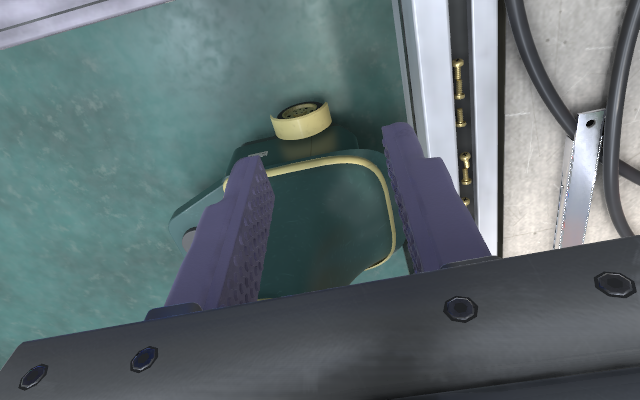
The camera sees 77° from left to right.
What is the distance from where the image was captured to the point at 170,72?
1046 mm

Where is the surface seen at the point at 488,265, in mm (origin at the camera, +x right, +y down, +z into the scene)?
(27, 10, 63)

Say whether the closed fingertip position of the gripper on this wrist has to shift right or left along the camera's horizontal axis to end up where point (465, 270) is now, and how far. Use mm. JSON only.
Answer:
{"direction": "right", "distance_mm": 21}

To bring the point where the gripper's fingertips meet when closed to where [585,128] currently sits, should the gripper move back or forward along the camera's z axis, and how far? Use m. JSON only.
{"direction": "forward", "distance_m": 0.088}

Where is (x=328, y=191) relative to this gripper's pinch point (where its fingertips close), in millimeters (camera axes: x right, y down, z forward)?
(16, -4, 693)

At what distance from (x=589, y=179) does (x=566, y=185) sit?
0.01 metres

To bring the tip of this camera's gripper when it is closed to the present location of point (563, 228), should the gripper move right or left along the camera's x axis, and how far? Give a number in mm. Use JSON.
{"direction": "right", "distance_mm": 170}

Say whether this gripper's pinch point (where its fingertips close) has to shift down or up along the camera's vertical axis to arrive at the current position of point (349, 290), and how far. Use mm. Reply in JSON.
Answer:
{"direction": "down", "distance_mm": 29}

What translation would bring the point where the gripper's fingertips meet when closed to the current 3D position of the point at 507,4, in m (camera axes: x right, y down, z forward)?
(0.093, -0.085, 0.051)

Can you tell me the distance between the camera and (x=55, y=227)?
133.8 cm

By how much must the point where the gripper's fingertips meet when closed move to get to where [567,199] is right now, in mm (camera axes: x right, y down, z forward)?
(164, 14, 116)

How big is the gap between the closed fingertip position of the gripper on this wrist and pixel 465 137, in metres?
0.14

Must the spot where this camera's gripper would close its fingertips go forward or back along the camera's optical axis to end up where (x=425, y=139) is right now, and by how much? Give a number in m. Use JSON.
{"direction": "forward", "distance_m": 0.102}

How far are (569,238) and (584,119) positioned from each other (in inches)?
3.69

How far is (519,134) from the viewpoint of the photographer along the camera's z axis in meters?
0.25

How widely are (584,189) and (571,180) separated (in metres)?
0.01

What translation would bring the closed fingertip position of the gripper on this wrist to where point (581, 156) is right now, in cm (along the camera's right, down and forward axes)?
(16.2, -1.3, 9.8)

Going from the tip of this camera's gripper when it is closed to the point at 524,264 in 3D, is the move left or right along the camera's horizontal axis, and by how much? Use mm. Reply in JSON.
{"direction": "right", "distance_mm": 29}

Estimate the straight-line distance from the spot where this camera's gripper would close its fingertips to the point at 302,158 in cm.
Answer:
76.0

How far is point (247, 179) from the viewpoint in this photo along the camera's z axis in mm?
135
